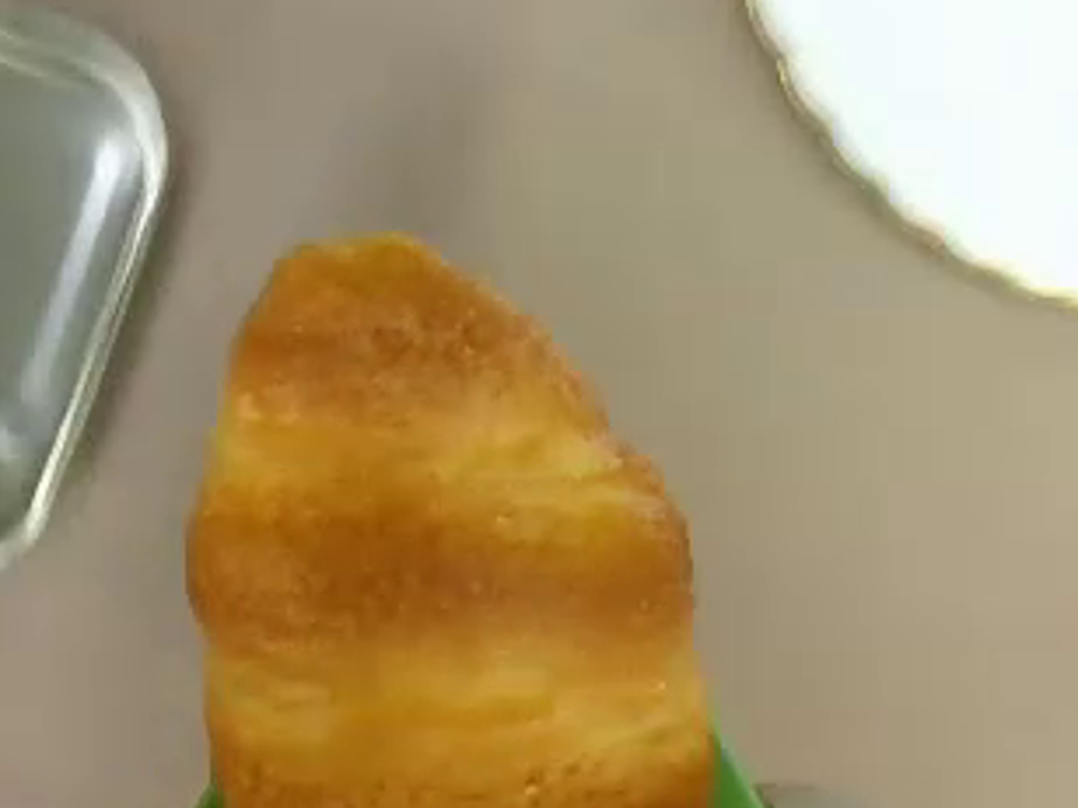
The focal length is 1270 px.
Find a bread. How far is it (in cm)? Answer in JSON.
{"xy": [442, 606], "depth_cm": 10.3}
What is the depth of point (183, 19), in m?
0.30
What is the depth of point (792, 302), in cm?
30.8
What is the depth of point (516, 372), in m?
0.11
